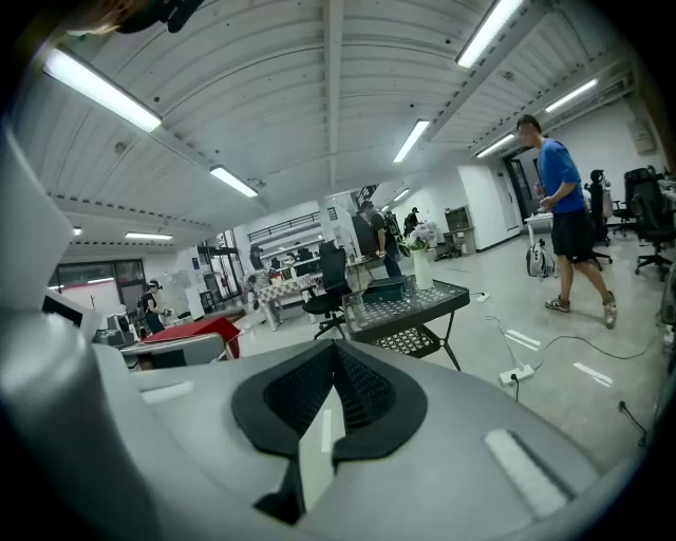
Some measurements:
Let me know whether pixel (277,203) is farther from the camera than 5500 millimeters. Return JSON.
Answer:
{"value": false}
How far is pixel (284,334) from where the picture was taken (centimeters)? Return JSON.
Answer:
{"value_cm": 237.4}
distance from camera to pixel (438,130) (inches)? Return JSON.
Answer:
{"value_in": 83.8}
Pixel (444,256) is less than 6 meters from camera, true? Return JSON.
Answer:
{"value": true}
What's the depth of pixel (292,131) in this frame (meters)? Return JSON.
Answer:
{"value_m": 1.898}
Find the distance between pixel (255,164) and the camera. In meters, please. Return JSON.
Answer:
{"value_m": 2.350}
